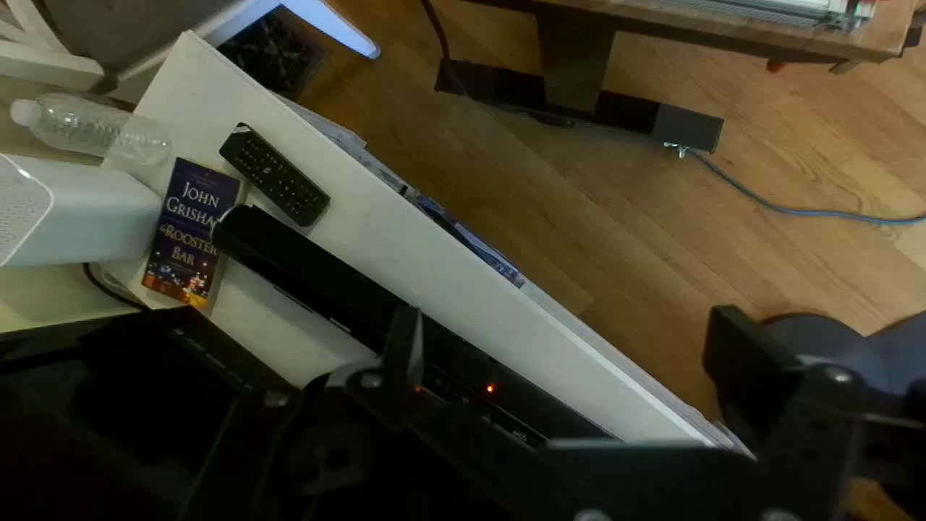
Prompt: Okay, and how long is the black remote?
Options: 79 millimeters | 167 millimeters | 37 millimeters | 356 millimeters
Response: 167 millimeters

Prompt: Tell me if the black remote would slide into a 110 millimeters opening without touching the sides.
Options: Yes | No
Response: Yes

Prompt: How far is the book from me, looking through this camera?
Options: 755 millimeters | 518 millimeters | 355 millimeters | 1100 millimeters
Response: 755 millimeters

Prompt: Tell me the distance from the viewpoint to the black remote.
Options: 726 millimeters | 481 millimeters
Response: 726 millimeters

